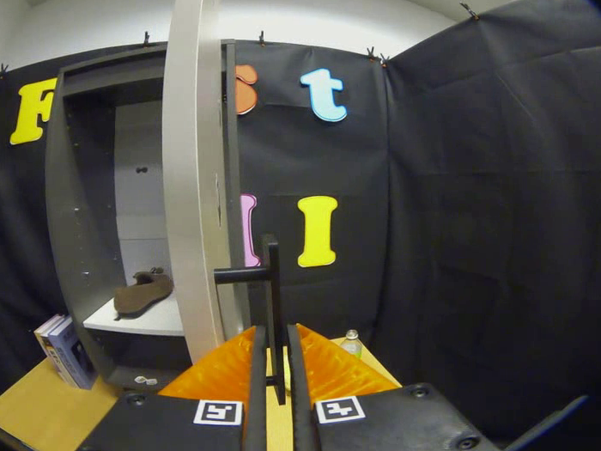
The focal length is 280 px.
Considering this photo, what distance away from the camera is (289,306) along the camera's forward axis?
1206mm

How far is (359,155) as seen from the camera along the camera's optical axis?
1155mm

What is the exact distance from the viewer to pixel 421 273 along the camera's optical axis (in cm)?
108.5

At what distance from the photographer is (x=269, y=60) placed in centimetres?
99.5

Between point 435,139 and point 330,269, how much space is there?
74.8cm

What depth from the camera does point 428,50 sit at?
0.777 m

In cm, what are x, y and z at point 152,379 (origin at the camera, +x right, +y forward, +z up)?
(-32.8, 49.4, -42.1)

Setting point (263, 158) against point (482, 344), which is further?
point (263, 158)

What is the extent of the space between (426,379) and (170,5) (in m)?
2.256

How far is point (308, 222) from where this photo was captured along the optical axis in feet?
3.795

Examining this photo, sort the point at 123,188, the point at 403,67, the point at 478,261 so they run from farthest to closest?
the point at 403,67 > the point at 478,261 > the point at 123,188

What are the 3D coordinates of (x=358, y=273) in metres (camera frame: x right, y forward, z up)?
(0.266, 1.251, -0.252)

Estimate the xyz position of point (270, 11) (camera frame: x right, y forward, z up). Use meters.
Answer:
(-0.109, 0.960, 1.164)

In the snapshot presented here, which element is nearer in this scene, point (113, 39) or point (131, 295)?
point (131, 295)

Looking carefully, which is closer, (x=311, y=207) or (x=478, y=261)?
(x=478, y=261)

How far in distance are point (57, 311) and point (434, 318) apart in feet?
4.676

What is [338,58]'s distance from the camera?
3.478 feet

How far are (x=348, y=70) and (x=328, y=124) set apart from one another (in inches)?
12.95

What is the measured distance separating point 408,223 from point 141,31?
59.48 inches

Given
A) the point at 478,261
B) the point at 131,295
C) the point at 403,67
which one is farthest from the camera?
the point at 403,67

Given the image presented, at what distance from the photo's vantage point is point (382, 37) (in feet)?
3.618

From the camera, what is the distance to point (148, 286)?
21.30 inches

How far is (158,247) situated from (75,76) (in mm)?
536
